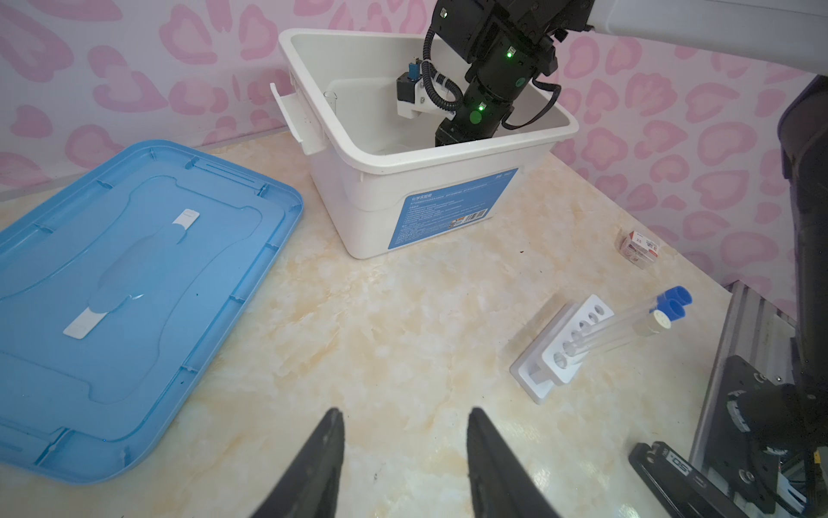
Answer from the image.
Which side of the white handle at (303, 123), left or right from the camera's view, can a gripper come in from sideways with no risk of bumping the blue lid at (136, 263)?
Right

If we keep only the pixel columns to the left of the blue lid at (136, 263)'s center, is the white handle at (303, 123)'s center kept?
No

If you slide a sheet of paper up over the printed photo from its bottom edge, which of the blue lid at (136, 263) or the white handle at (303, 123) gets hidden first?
The blue lid

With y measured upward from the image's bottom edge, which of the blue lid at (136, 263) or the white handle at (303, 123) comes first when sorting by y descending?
The white handle

